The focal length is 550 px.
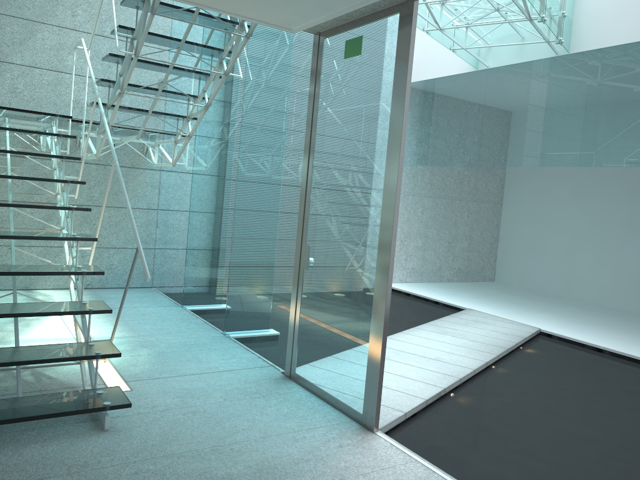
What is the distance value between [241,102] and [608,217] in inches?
213

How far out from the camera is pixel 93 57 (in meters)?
5.23

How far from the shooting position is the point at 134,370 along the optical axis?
10.5 ft

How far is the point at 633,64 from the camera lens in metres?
4.76

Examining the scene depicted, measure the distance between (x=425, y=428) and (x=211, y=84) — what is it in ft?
10.4

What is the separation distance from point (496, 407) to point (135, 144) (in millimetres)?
4090

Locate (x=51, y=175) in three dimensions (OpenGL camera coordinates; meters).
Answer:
(-2.48, 0.41, -5.12)

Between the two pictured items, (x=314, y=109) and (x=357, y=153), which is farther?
(x=314, y=109)

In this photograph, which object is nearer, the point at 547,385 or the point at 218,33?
the point at 547,385

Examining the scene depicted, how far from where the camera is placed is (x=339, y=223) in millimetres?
2959

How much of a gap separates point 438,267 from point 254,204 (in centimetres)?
473

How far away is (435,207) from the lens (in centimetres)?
784

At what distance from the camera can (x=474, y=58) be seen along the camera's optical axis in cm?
605

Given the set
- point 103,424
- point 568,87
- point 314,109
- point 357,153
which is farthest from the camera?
point 568,87

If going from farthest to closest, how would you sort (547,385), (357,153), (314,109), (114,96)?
(114,96) > (547,385) > (314,109) > (357,153)

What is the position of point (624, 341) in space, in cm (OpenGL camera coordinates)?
(282, -112, -513)

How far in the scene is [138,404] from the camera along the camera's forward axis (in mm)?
2729

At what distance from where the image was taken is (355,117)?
9.46 ft

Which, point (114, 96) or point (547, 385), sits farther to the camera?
point (114, 96)

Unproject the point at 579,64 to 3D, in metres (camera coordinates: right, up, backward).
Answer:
(2.42, 1.47, -5.18)

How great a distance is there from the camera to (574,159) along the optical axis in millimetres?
5176

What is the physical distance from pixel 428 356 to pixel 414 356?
4.3 inches

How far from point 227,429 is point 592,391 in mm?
2584
